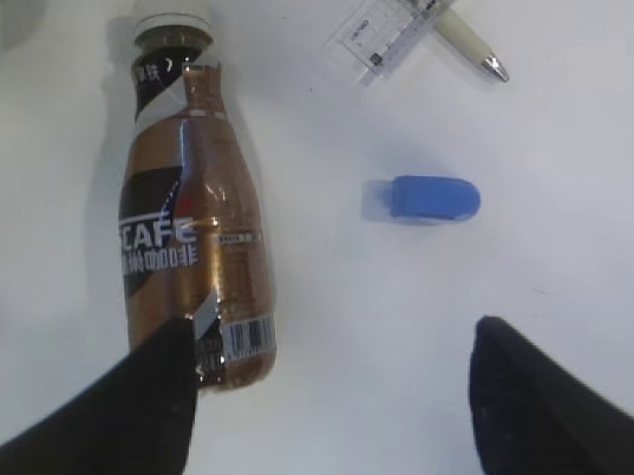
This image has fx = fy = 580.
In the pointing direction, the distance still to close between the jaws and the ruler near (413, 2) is twenty-one centimetres.
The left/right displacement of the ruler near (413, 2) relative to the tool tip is four centimetres right.
